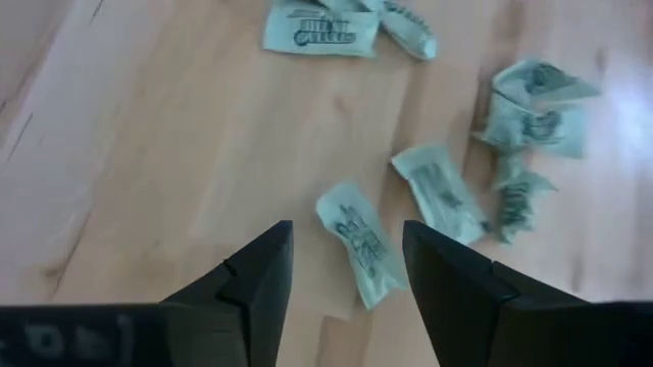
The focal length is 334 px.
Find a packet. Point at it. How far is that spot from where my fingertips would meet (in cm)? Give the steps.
Where the fingertips would meet: at (355, 237), depth ≈ 10.9 cm
Packet: at (364, 253), depth ≈ 16.3 cm
Forward = object depth - fingertip depth = 16.3 - 10.9 = 5.4 cm
Right of the fingertips ≈ 0.9 cm
Down from the fingertips ≈ 1.7 cm
Distance = √(forward² + right² + down²) = √(5.4² + 0.9² + 1.7²) = 5.7 cm
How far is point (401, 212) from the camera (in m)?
0.177
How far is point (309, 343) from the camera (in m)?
0.158
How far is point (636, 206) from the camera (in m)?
0.206
